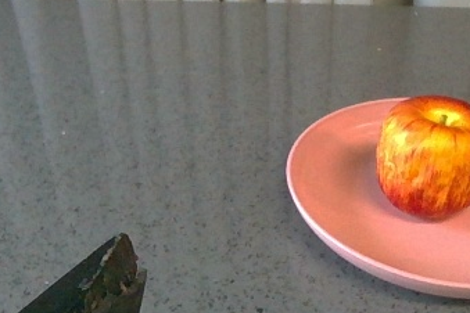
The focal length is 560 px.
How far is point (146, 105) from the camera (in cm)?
47.8
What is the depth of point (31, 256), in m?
0.313
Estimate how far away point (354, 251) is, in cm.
28.4
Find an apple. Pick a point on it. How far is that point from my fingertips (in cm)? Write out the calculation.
Where the fingertips would meet: at (357, 241), depth ≈ 10.2 cm
Apple: at (437, 146), depth ≈ 30.3 cm
Forward = object depth - fingertip depth = 30.3 - 10.2 = 20.1 cm
Right of the fingertips ≈ 6.1 cm
Down from the fingertips ≈ -1.0 cm
Distance = √(forward² + right² + down²) = √(20.1² + 6.1² + (-1.0)²) = 21.0 cm
